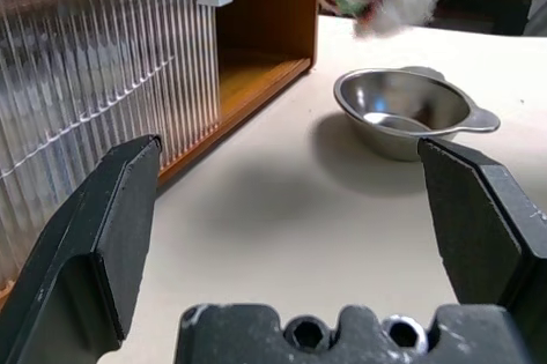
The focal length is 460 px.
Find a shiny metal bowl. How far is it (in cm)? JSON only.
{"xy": [393, 106], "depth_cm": 45.5}
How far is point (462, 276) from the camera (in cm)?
8.9
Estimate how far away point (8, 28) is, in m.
0.225
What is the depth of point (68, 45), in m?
0.258
